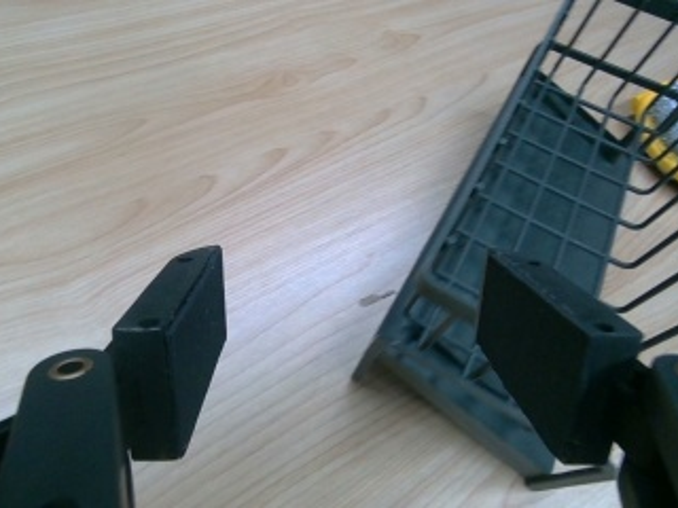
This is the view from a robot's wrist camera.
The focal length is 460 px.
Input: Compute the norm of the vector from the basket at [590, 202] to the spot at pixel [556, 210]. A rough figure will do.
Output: 3 cm
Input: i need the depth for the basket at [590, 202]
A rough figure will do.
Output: 28 cm
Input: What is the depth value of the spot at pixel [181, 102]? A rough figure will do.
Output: 30 cm
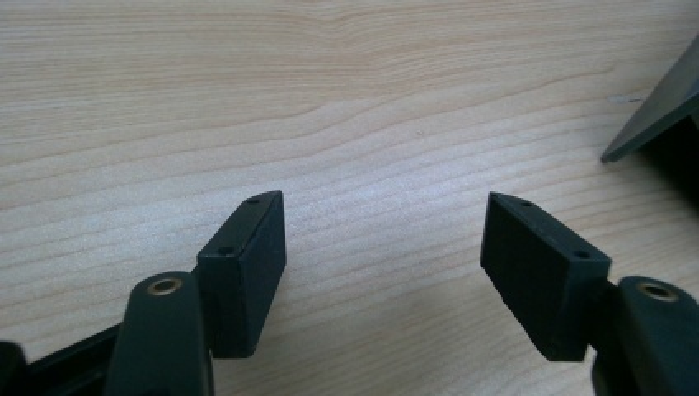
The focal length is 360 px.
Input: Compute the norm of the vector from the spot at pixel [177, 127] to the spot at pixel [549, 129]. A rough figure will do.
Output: 16 cm
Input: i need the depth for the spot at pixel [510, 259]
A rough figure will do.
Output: 9 cm
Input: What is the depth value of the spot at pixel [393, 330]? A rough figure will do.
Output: 11 cm
